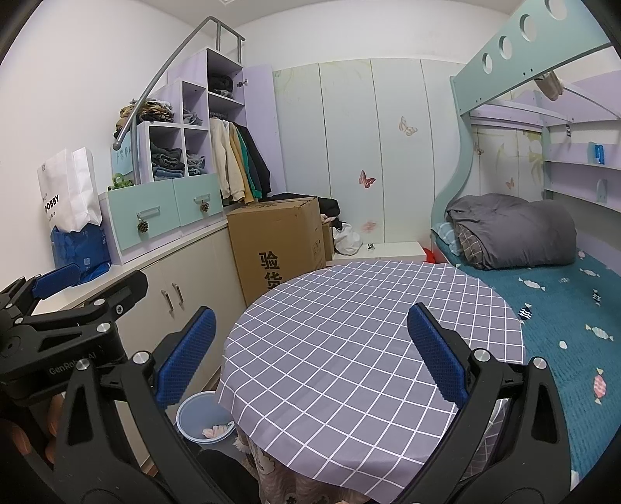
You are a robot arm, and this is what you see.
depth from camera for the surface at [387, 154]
160.7 centimetres
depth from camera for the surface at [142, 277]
12.4 centimetres
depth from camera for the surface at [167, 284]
83.5 centimetres
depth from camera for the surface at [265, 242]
122.1 centimetres
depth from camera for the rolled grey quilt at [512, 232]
93.5 centimetres
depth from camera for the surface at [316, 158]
173.5 centimetres
